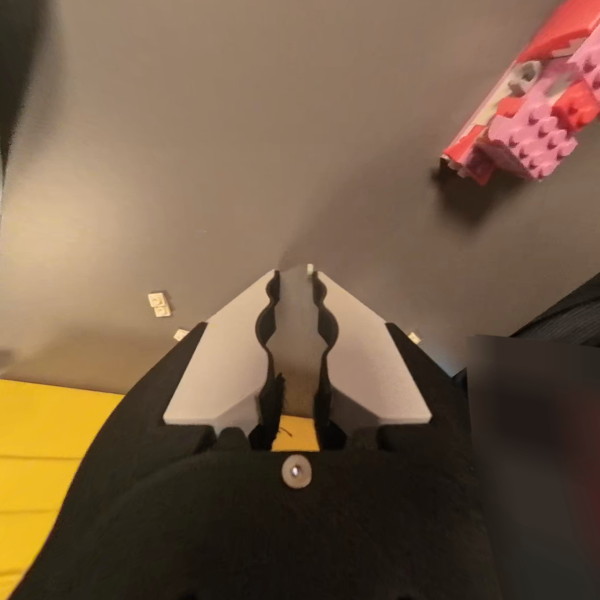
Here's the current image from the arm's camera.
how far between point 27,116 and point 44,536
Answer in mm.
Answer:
191mm
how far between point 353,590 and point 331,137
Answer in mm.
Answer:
143mm
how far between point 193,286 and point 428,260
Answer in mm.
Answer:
154mm
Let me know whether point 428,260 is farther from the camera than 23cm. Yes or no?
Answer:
No
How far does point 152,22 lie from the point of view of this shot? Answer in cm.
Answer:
8.7cm
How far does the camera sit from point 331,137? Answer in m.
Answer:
0.117m
